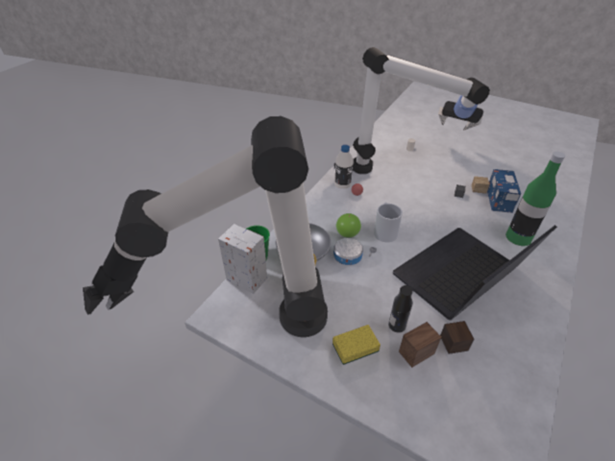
Could you check if the box @ (504,191) is closer to the camera than 0.9 metres? Reply YES or NO. NO
I want to know how far the box @ (504,191) is from the bottle @ (534,204). 0.17 metres
Which is the more faraway one, the block @ (456,337) or the bottle @ (534,204)? the bottle
how far away is the spot at (261,203) from the camera in this shot 2.74 metres
whats closer to the camera the spot at (119,295) or the spot at (498,209) the spot at (119,295)
